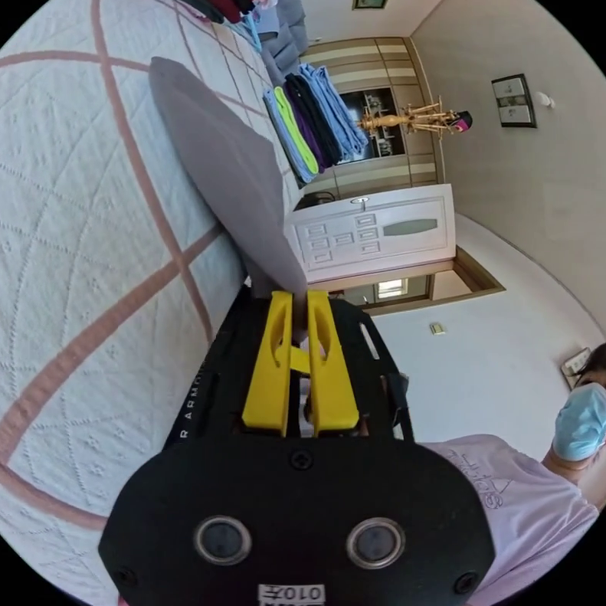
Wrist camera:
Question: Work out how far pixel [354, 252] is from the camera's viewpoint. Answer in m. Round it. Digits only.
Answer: 2.41

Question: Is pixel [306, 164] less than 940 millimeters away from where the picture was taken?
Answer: Yes

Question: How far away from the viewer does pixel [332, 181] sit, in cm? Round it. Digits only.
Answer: 332

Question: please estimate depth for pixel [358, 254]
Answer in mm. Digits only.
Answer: 2415

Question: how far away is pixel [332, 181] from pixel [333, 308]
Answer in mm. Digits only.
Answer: 3864

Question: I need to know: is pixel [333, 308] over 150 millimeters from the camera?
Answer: No

